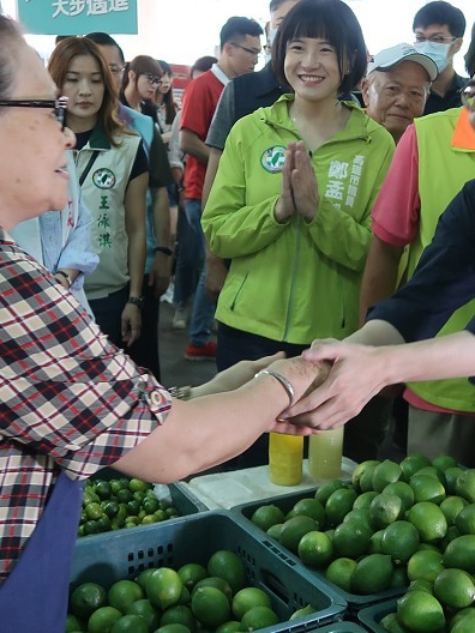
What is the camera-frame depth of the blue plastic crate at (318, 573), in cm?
170.4
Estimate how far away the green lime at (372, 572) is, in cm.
141.2
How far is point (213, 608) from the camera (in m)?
1.477
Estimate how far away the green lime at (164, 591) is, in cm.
151.5
